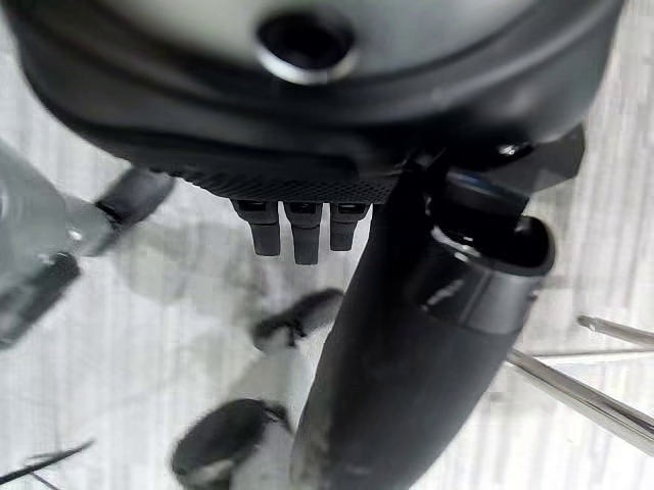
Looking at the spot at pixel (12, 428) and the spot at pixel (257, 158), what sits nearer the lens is the spot at pixel (257, 158).
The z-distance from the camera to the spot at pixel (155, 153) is 6.0 centimetres.
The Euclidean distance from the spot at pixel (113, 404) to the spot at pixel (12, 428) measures 19.5 centimetres.
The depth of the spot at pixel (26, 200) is 23.8 centimetres.
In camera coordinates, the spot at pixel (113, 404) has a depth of 60.5 centimetres.
